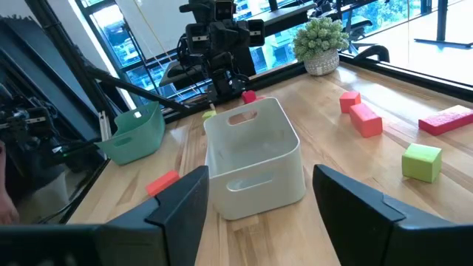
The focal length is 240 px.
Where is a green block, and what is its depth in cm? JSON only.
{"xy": [423, 156], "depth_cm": 26.7}
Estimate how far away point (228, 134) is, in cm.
46.1
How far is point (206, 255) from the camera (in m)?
0.286
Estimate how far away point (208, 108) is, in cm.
75.1
